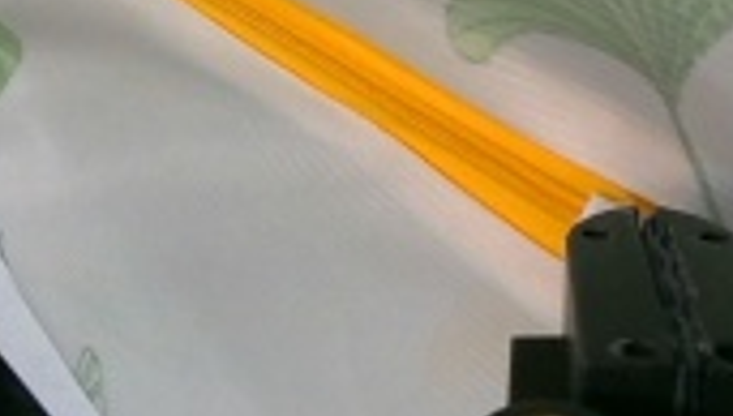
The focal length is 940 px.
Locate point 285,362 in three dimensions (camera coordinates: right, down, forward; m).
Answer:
(-0.014, 0.029, 0.181)

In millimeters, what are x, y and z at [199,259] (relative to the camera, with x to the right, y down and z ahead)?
(-32, 10, 193)

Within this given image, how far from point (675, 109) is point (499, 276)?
1.64 inches

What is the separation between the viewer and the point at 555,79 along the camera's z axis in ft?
0.451

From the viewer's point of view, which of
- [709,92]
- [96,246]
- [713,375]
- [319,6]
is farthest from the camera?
[96,246]

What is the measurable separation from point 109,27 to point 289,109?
5.2cm

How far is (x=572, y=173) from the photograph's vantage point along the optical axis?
134 millimetres

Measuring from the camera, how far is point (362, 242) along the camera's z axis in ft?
0.560

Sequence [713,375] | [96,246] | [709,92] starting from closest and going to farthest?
[713,375], [709,92], [96,246]

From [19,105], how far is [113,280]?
5.0cm

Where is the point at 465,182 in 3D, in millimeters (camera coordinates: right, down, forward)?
(16, -4, 150)

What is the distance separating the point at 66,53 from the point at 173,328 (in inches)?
2.61

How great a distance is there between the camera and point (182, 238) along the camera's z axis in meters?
0.196

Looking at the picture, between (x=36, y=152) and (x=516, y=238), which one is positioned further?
(x=36, y=152)

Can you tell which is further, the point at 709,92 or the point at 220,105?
the point at 220,105

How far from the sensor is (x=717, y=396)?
0.072m

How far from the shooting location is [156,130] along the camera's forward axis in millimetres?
202

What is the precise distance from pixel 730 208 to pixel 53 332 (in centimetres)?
15.6

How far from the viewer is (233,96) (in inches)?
7.45

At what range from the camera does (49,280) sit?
0.718 ft

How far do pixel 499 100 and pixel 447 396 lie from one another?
0.052 metres

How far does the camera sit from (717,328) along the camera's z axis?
78 millimetres

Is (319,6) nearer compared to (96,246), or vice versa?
(319,6)
